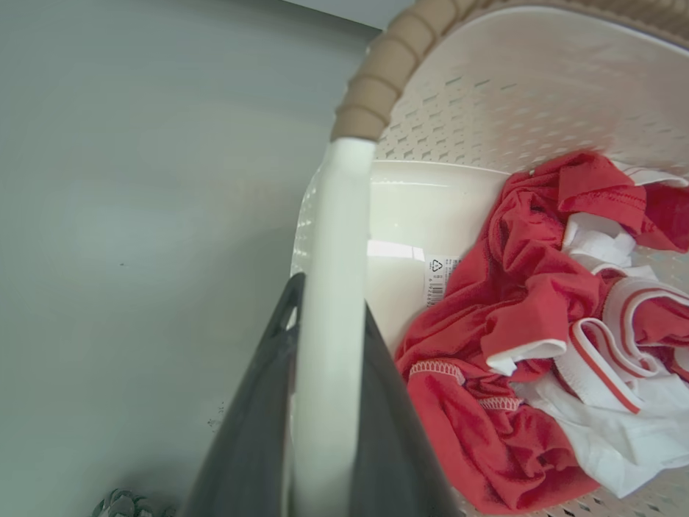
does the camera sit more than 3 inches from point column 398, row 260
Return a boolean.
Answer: True
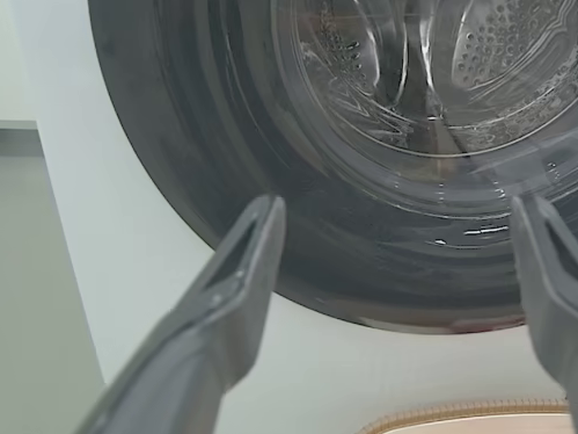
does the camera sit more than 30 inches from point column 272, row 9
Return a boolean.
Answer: False
